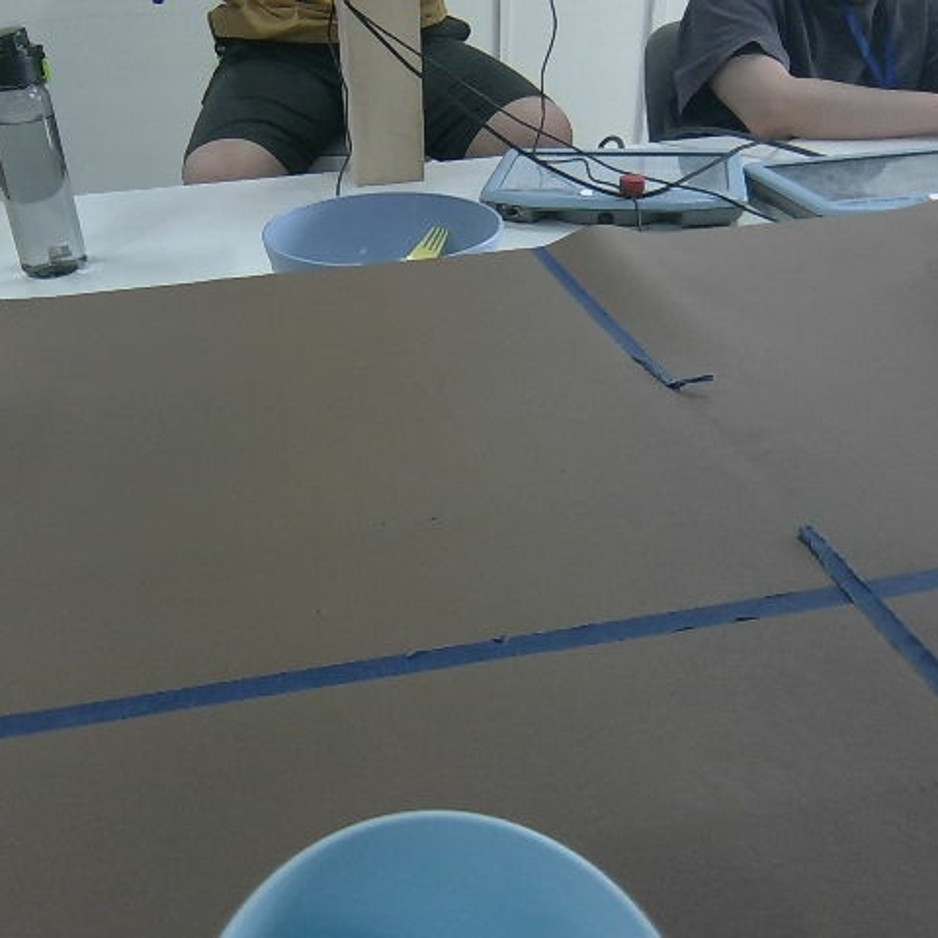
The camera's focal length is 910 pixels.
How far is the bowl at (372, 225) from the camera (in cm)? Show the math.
Physical size: about 19.6 cm
Edge pixels: (262, 238), (500, 216)
Size in the image = sqrt((500 - 262)^2 + (238 - 216)^2) = 239 px
Depth = focal length * physical size / size in the image = 910 * 19.6 / 239 = 74.6 cm
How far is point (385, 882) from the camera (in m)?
0.18
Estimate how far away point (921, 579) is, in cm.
34.1
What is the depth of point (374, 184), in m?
1.20
